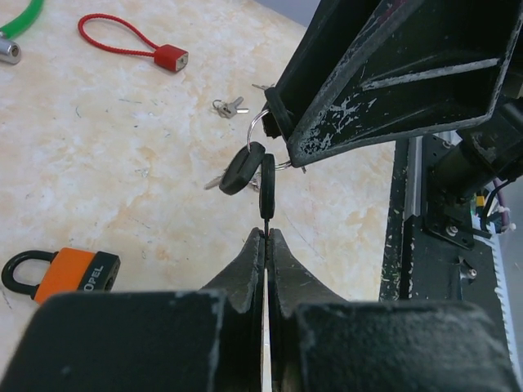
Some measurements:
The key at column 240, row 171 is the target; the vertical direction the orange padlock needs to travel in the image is up.
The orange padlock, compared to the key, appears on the left side in the image.
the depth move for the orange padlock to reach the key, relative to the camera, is closer
